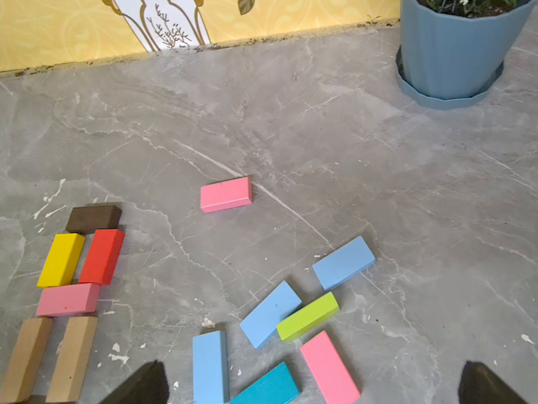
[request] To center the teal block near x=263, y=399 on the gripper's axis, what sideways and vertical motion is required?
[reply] 4.0cm to the left, 18.9cm down
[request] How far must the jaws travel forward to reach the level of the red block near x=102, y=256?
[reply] 23.1cm
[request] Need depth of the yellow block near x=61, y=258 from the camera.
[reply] 36.6cm
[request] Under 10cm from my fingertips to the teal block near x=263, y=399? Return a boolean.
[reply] false
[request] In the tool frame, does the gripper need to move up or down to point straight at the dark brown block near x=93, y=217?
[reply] down
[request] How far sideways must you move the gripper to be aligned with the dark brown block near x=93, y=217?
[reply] 26.8cm to the left
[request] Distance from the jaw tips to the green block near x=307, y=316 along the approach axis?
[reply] 15.8cm
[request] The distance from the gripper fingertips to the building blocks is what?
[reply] 36.7cm
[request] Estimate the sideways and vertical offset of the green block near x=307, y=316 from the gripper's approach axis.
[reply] 0.1cm to the left, 13.6cm down
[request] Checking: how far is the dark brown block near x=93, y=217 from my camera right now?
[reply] 38.7cm
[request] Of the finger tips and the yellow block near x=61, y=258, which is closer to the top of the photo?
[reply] the yellow block near x=61, y=258
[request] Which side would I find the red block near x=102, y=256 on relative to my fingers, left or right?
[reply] left
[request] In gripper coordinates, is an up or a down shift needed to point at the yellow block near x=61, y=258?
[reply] down
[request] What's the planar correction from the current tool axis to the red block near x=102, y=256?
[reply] 23.8cm to the left, 12.6cm down
